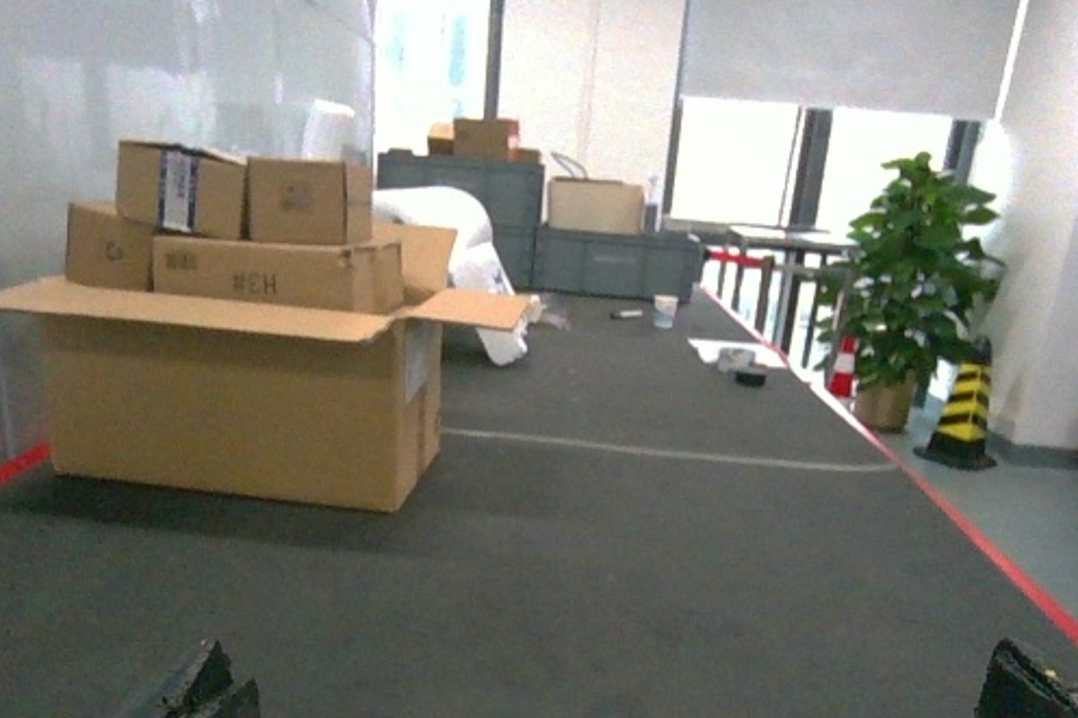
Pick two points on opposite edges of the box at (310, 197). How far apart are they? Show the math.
Real size ~ 9.5 cm
Endpoints: (310, 161), (310, 244)
Apparent size = 244 - 161 = 83 px
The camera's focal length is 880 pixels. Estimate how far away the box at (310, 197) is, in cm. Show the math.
Depth = focal length * real size / apparent size = 880 * 9.5 / 83 = 100.7 cm
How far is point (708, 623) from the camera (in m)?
0.899
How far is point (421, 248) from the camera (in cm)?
128.0
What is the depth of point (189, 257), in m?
1.055
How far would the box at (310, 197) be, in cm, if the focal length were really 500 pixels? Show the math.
Depth = focal length * real size / apparent size = 500 * 9.5 / 83 = 57.2 cm
